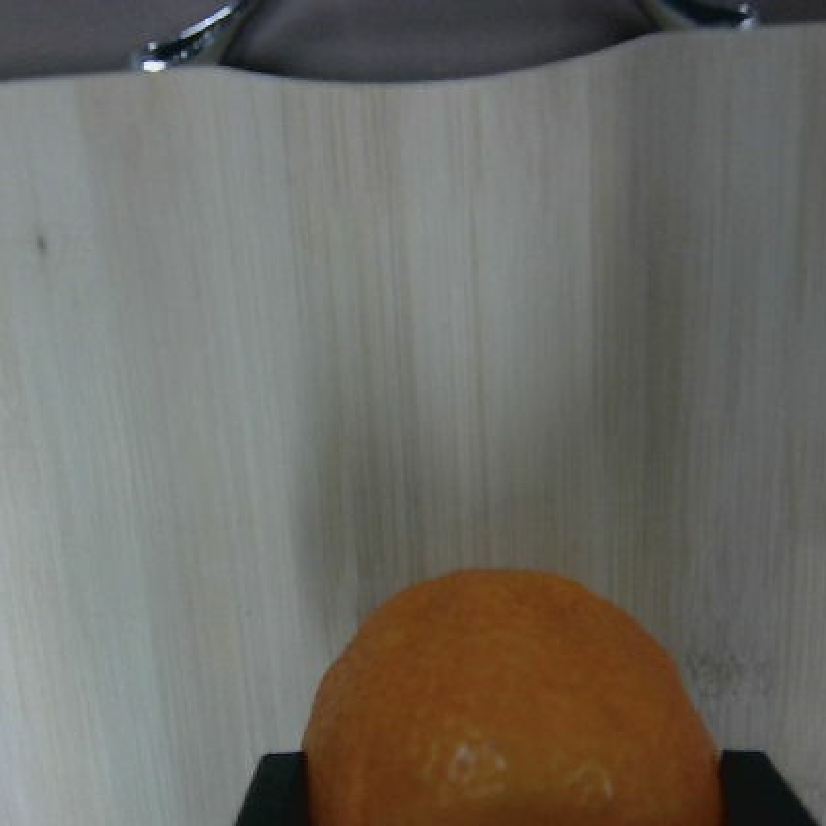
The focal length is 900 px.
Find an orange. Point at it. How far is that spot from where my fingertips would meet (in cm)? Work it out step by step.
Where the fingertips would meet: pixel (507, 795), depth: about 16.0 cm
Orange: pixel (513, 758), depth: about 13.4 cm
Forward = object depth - fingertip depth = 13.4 - 16.0 = -2.6 cm
Right of the fingertips: about -0.1 cm
Down from the fingertips: about -1.5 cm
Straight-line distance = sqrt(forward^2 + right^2 + down^2) = sqrt((-2.6)^2 + (-0.1)^2 + (-1.5)^2) = 3.0 cm
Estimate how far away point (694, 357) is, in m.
0.171
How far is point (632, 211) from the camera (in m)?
0.164
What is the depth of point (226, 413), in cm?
17.8
